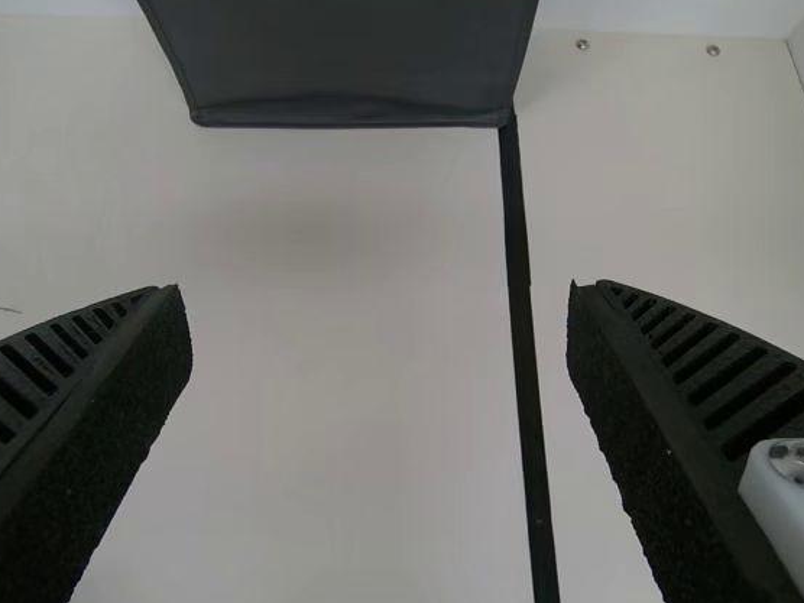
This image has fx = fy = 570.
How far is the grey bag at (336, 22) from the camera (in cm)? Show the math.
Actual size ≈ 29.0 cm
Opposite edges: (149, 22), (532, 22)
Apparent size = 532 - 149 = 383 px
Depth = focal length × actual size / apparent size = 570 × 29.0 / 383 = 43.2 cm
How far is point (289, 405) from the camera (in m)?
0.42
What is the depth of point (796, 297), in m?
0.48
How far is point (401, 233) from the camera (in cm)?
48.7
